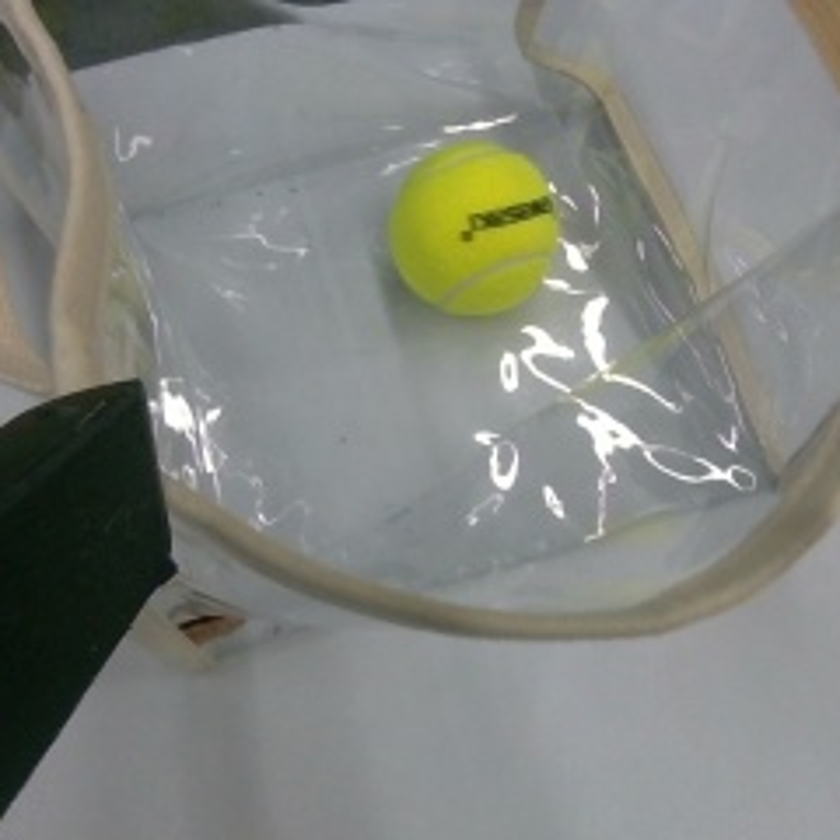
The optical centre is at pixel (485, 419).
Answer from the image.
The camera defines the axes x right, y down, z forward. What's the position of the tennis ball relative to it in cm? (-0.4, -7.4, 28.4)
